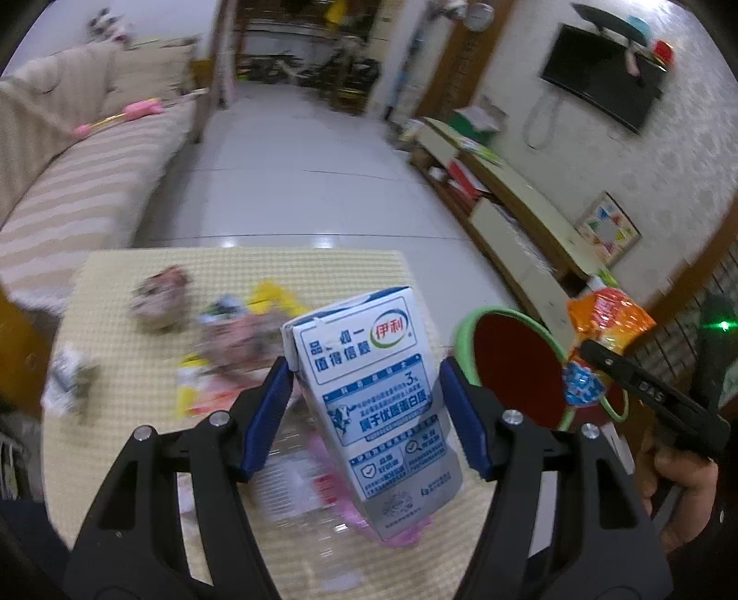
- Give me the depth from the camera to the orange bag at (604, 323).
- 0.195 metres
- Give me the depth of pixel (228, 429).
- 0.067 metres
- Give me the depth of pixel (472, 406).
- 0.080 metres
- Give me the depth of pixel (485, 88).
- 1.611 metres
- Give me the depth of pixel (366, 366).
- 0.096 metres
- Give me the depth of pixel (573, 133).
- 1.111 metres
